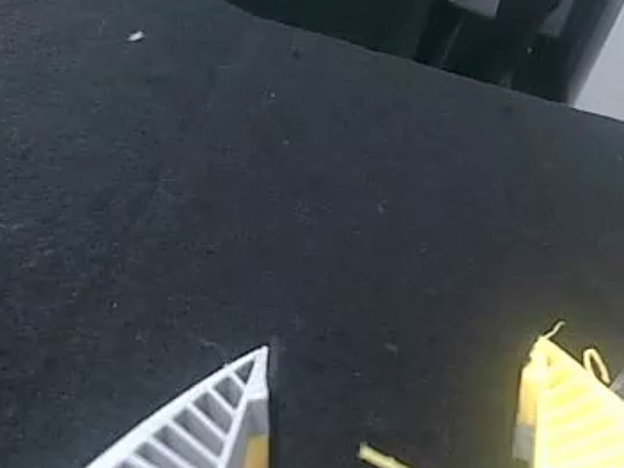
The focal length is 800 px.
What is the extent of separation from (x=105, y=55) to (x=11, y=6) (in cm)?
5.3

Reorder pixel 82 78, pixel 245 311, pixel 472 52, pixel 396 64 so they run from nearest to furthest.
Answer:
pixel 245 311, pixel 82 78, pixel 396 64, pixel 472 52

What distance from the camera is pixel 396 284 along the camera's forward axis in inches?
11.81

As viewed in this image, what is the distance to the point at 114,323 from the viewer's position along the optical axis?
0.258 metres

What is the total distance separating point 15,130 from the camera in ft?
1.039

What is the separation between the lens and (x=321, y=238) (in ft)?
1.014

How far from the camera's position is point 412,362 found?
0.897 ft

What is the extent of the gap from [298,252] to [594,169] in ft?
0.574

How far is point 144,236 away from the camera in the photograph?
0.289 metres

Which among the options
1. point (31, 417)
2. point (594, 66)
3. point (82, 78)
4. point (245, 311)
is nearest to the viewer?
point (31, 417)

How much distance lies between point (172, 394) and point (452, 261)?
0.128 metres

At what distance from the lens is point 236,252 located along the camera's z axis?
0.294 m

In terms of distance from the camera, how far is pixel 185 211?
30.3cm

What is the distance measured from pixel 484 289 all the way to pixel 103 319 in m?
0.142

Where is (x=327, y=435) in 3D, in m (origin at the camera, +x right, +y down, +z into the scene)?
(0.005, 0.061, 0.244)

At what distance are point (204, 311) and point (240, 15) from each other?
0.672 feet

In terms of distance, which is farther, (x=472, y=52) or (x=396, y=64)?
(x=472, y=52)

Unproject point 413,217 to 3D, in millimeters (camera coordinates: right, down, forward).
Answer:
(42, -7, 333)

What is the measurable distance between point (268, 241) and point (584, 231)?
146mm

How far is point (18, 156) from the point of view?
306 millimetres

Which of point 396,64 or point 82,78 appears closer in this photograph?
point 82,78

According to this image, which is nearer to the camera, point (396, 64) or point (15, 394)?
point (15, 394)

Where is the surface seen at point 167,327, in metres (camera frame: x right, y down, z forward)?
(-0.046, 0.030, 0.262)
